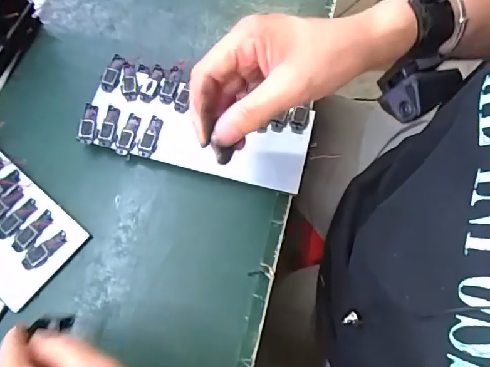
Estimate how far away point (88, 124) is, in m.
0.36
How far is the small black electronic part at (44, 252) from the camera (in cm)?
33.8
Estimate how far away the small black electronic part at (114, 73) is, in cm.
38.6
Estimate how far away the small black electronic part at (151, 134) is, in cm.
36.5
